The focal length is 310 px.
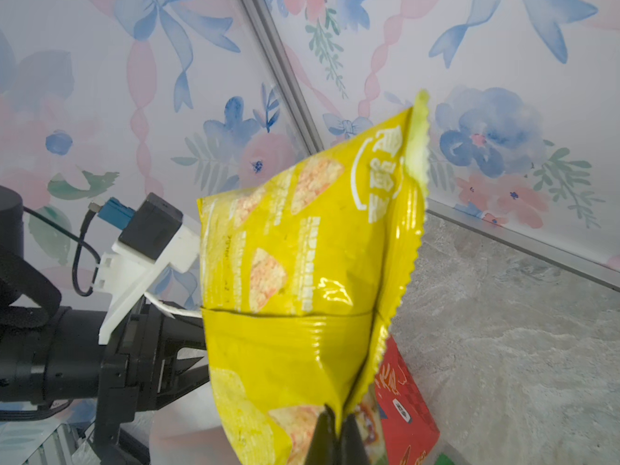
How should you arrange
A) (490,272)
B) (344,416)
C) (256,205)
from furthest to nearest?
(490,272) > (256,205) > (344,416)

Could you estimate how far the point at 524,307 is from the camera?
412 mm

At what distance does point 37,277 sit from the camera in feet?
0.718

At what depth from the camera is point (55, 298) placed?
23.5cm

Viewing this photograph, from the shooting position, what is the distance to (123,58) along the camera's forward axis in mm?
492

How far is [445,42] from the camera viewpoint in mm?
385

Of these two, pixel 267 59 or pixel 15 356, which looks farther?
pixel 267 59

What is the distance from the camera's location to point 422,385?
1.340 feet

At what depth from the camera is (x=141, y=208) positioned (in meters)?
0.212

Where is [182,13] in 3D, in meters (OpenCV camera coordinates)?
(-0.192, -0.315, 0.523)

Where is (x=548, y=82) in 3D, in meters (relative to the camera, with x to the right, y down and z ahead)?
(0.261, -0.153, 0.329)

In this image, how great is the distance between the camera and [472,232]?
1.667 ft

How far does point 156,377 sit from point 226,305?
6.34 inches

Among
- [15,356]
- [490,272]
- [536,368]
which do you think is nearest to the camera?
[15,356]

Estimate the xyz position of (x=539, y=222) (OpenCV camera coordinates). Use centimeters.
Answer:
(35.2, -1.4, 45.2)

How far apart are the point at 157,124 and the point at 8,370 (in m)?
0.429

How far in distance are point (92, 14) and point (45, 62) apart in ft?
0.275

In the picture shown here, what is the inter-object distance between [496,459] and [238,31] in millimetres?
715

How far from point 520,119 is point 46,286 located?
491 mm

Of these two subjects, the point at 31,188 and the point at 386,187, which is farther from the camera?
the point at 31,188

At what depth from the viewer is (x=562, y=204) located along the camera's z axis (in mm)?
405

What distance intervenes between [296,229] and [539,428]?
0.422 meters

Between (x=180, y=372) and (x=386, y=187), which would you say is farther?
(x=180, y=372)
